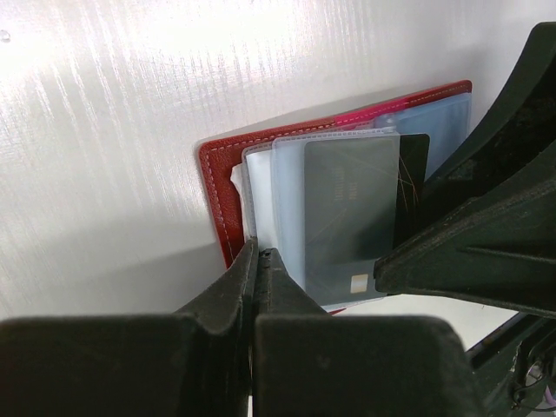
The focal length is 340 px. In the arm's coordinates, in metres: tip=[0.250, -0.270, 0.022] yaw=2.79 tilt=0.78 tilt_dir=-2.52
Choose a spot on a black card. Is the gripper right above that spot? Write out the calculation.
Black card: pixel (363, 182)
Where the gripper would land: (257, 249)
Error right in the picture ≈ 0.041 m
Error up in the picture ≈ 0.030 m
Picture right, in the arm's axes = (cos(yaw), sin(yaw)) = (cos(2.79), sin(2.79)) = (-0.939, 0.344)
Picture up, in the arm's axes = (-sin(yaw), cos(yaw)) = (-0.344, -0.939)
Move = error right × picture right + error up × picture up = 0.041 × (-0.939, 0.344) + 0.030 × (-0.344, -0.939) = (-0.049, -0.014) m
Target = tip + move = (0.250, -0.270) + (-0.049, -0.014) = (0.201, -0.284) m
Distance to move = √((-0.049)² + (-0.014)²) = 0.051 m
Lined up (within 0.02 m)? 0.051 ≥ 0.02, so no
